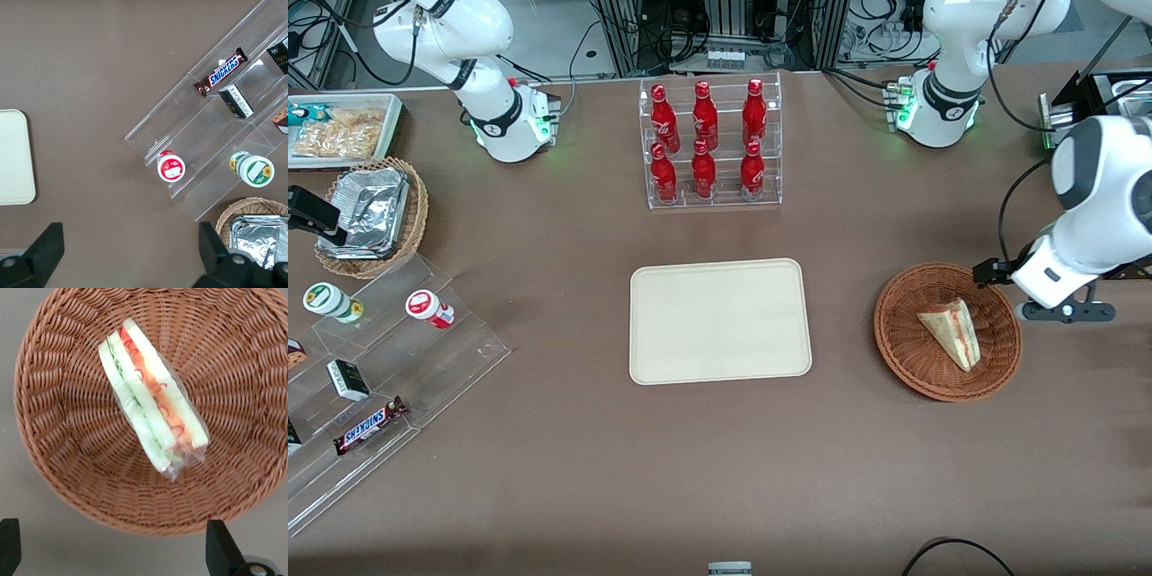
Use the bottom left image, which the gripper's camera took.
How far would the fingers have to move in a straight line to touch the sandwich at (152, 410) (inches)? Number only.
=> 4.5
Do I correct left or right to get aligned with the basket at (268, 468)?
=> right
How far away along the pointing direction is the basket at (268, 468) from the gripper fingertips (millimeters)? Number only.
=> 163
